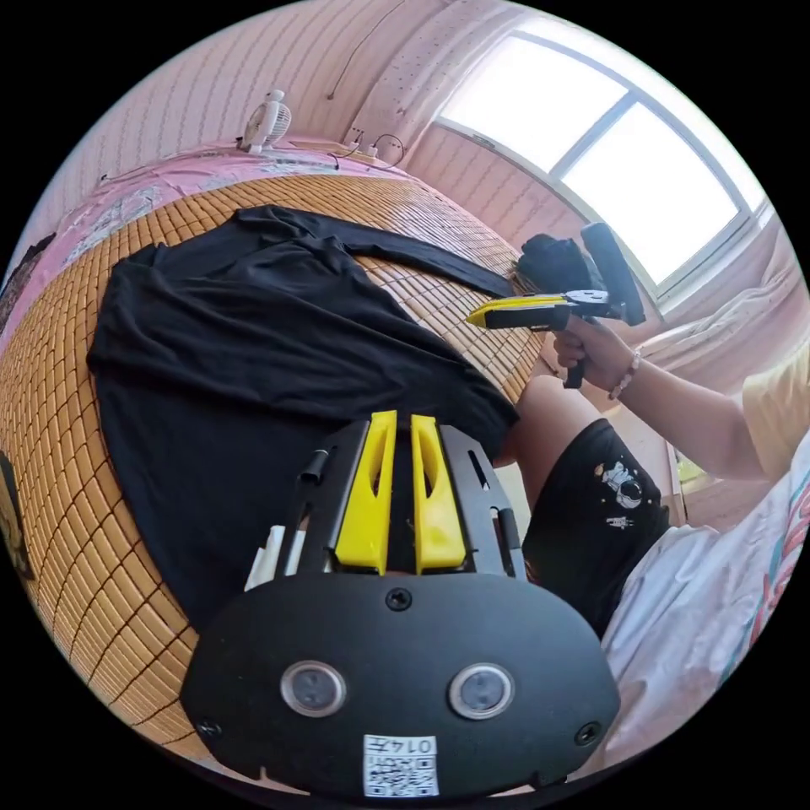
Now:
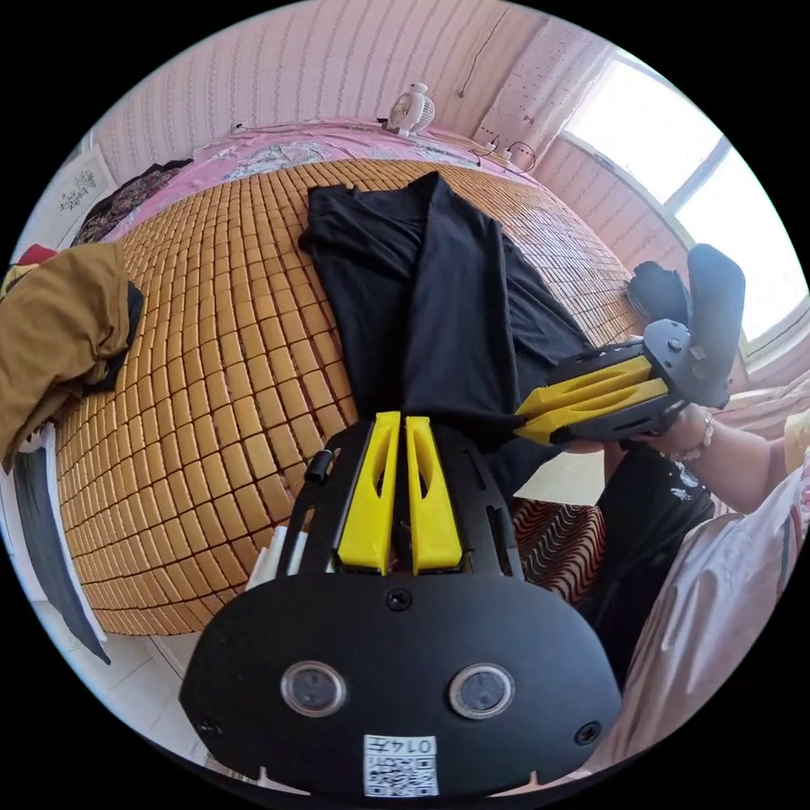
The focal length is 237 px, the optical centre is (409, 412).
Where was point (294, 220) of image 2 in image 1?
[93, 324]
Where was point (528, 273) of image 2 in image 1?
[373, 298]
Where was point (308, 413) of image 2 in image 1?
[142, 601]
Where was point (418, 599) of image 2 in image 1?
on the gripper
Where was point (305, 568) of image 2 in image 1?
on the gripper
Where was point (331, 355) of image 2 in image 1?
[132, 530]
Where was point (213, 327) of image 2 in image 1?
out of view
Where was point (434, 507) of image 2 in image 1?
moved
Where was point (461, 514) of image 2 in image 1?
on the gripper
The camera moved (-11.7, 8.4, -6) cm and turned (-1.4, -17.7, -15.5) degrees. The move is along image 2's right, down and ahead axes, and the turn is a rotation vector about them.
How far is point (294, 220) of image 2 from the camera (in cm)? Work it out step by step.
In image 1: (93, 324)
Lens distortion: too large to triangulate
Depth by eye ~ 26.0 cm
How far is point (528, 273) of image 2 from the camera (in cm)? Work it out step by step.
In image 1: (373, 298)
Lens distortion: too large to triangulate
Depth by eye ~ 31.1 cm
